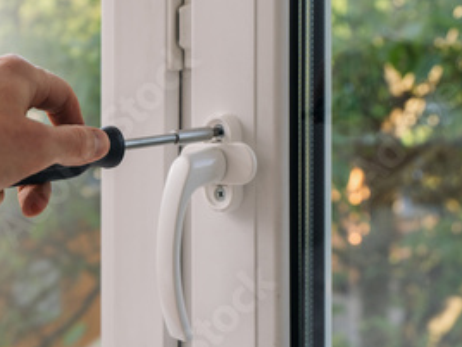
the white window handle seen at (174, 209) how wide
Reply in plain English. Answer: That'd be about 38mm.
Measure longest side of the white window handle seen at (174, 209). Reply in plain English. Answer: Probably 118mm.
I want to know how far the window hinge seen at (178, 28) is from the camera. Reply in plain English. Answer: Close to 607mm.
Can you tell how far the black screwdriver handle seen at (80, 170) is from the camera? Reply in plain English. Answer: Roughly 529mm.
